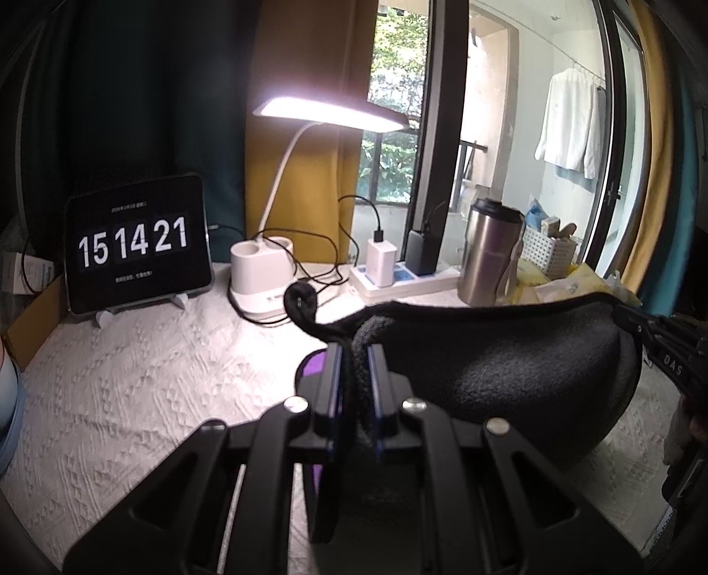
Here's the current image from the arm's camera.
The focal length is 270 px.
Range to the surface at (442, 385)?
1: 12.2 cm
2: 7.9 cm
1

Work out which of the surface at (531, 174) and the mustard-yellow curtain located at (301, 176) is closer to the camera.
1: the surface at (531, 174)
2: the mustard-yellow curtain located at (301, 176)
2

I'm checking: the surface at (368, 471) further than 20 cm from the camera?
1: No
2: Yes
1

In this picture, how far from the camera is the surface at (515, 440)?
1: 1.2 cm
2: 0.5 cm
3: 2.6 cm
4: 5.7 cm
4

What's the camera's distance to the surface at (532, 112)?
1: 212.6 cm
2: 151.3 cm
2

What is the distance between the camera and the surface at (359, 323)?
1: 13.8 cm
2: 26.9 cm
3: 3.6 cm
4: 7.1 cm
1

the surface at (506, 118) further than 85 cm from cam
1: Yes
2: No
1

